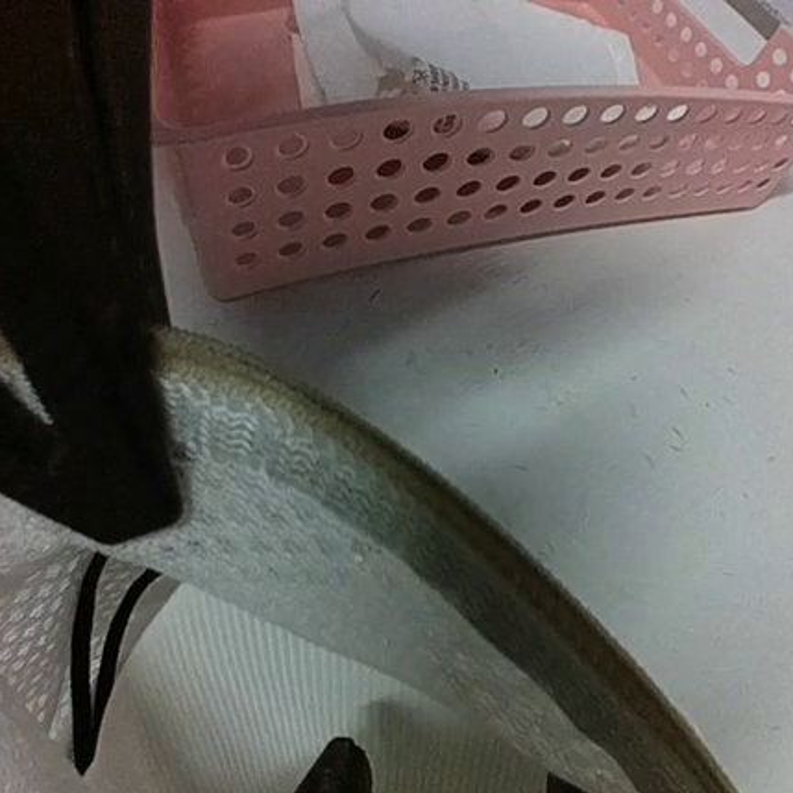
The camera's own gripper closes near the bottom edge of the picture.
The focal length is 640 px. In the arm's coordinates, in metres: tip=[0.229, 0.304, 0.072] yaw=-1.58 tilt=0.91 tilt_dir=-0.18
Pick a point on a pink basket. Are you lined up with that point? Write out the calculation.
Pink basket: pixel (292, 195)
Spot straight below the gripper: (402, 745)
Error right in the picture: about -0.042 m
Error up in the picture: about 0.144 m
Picture right, in the arm's axes = (cos(yaw), sin(yaw)) = (cos(-1.58), sin(-1.58)) = (-0.009, -1.000)
Picture up, in the arm's axes = (-sin(yaw), cos(yaw)) = (1.000, -0.009)
Move = error right * picture right + error up * picture up = -0.042 * (-0.009, -1.000) + 0.144 * (1.000, -0.009) = (0.144, 0.041) m
Target = tip + move = (0.229, 0.304) + (0.144, 0.041) = (0.373, 0.345) m
Distance to move = sqrt(0.144^2 + 0.041^2) = 0.150 m
Lined up (within 0.02 m)? 0.150 >= 0.02, so no
